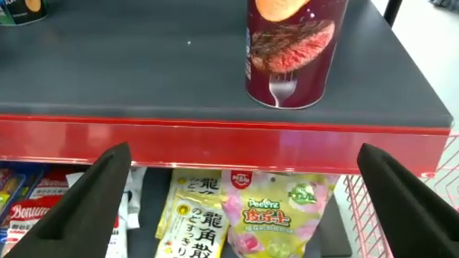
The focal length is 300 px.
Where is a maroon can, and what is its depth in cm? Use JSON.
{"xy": [295, 26], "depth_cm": 18.3}
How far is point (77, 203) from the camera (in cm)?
8.9
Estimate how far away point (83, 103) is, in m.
0.24
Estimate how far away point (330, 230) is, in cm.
115.7
